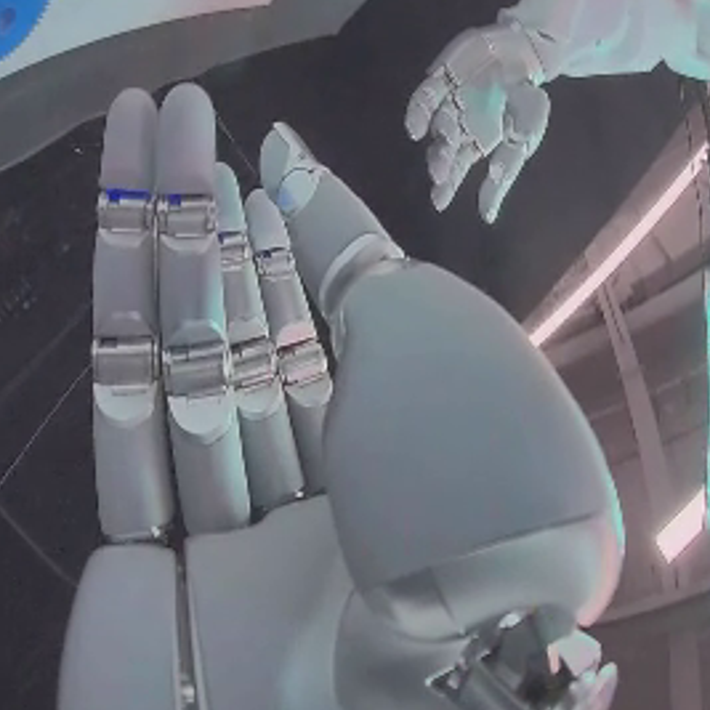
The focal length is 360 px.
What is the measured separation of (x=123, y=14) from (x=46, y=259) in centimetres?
60.3

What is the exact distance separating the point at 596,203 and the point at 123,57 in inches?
60.88

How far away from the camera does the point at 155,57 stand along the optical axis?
235 millimetres

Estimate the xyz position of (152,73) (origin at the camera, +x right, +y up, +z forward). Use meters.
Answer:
(-0.188, 0.196, 0.253)

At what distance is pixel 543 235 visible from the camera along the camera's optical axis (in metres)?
1.243

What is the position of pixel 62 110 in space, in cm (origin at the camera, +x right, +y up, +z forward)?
(-21.2, 12.8, 18.0)

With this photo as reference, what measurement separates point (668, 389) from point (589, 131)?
7.441ft

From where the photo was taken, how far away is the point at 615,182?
1.143 meters

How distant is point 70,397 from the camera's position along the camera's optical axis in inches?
23.06

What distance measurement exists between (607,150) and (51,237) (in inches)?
68.42

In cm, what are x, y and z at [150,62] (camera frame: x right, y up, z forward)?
(-18.1, 19.2, 23.5)

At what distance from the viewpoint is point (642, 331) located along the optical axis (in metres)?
2.552

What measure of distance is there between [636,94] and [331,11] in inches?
50.24

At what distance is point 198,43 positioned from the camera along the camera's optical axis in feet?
0.912

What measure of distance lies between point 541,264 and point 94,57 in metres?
1.473

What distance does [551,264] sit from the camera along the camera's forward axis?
1.306 metres

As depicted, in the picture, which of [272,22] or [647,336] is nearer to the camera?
[272,22]

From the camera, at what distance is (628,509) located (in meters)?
2.323

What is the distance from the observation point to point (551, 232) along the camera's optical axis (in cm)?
124.0
